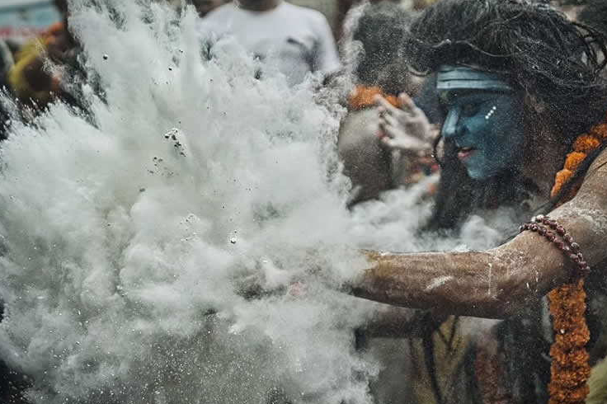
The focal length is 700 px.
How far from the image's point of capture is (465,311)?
6.71 ft

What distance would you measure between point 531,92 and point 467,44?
275 mm

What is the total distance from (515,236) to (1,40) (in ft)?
9.46

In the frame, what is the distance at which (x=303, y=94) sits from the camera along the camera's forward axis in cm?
232

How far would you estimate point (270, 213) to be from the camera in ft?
6.98

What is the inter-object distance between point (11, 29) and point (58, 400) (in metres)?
2.34

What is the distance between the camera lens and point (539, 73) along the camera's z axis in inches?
91.5

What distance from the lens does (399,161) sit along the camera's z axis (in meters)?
2.70

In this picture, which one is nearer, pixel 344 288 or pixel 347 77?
pixel 344 288

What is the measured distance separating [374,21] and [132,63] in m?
1.03

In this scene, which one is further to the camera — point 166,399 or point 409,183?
point 409,183

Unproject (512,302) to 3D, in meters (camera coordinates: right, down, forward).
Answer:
(0.62, 0.30, 2.06)

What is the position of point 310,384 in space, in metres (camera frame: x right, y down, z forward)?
(0.02, 0.59, 2.27)

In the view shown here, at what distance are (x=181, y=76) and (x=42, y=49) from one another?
671 millimetres

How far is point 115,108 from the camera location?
7.05 ft

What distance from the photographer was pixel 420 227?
267cm

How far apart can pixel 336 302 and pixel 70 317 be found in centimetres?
82

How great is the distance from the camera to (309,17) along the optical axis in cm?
294

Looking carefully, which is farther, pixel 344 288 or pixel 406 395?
pixel 406 395

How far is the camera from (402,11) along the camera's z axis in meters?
2.73

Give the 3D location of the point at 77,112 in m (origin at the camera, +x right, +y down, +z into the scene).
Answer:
(-0.72, -0.29, 2.25)
